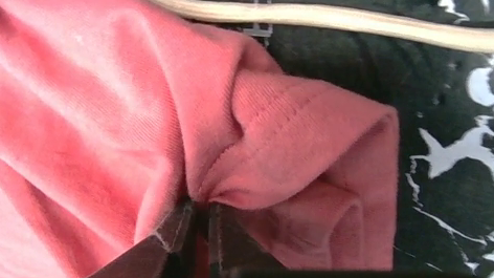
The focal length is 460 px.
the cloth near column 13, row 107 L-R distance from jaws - 6.4 cm left.
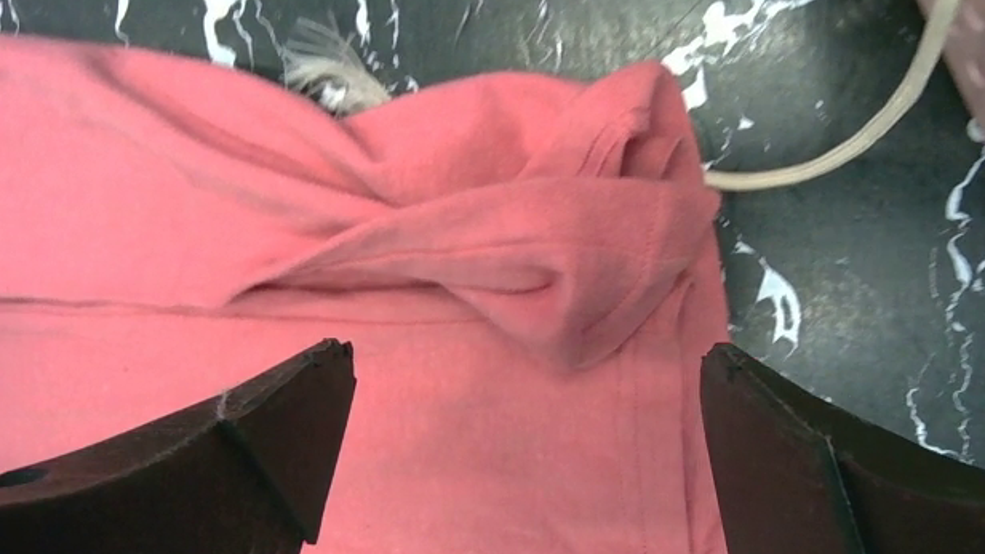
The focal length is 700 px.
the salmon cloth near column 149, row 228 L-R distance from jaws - 13.4 cm left.
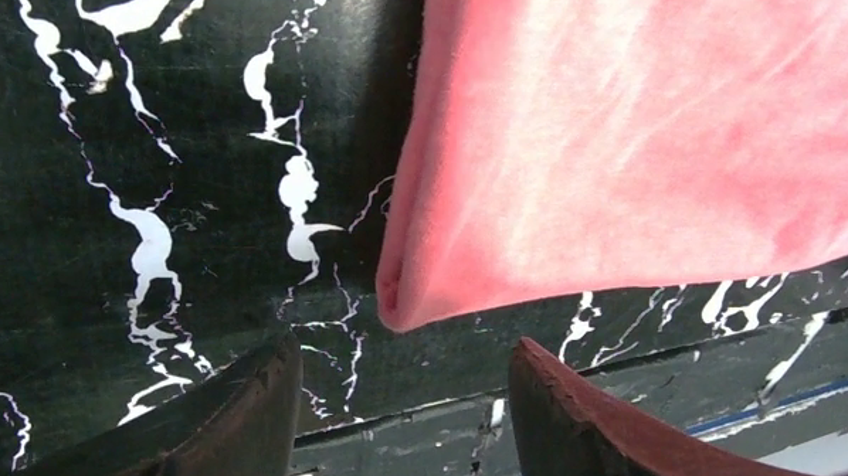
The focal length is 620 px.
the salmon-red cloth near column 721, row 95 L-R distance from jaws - 7.7 cm right.
